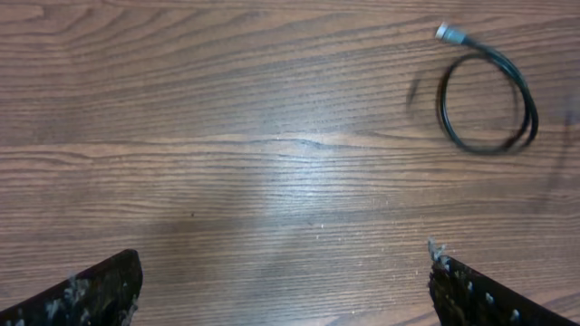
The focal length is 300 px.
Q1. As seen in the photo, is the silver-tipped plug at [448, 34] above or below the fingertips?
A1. The silver-tipped plug at [448, 34] appears above the fingertips in the photo.

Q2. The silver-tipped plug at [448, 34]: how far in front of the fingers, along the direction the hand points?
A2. Close to 0.256 m.

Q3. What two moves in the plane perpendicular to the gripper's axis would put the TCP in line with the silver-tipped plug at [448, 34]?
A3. You'd move 0.161 m right and 0.059 m up.

